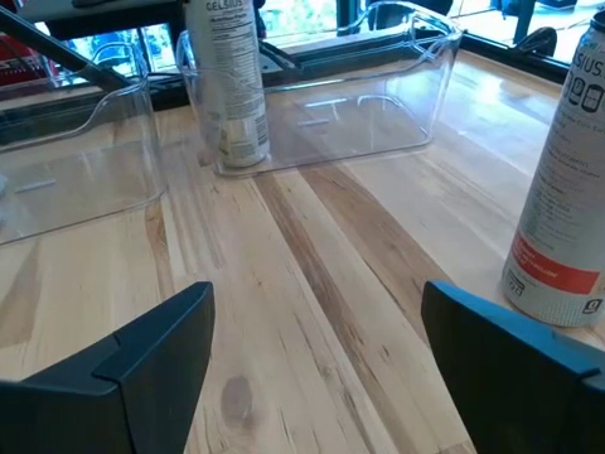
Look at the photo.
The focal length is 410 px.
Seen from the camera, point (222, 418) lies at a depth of 8.2in.
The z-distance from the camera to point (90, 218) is 14.0in.
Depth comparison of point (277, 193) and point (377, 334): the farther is point (277, 193).
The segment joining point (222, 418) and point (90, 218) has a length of 9.2in.
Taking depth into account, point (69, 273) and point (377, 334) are 9.1in apart.
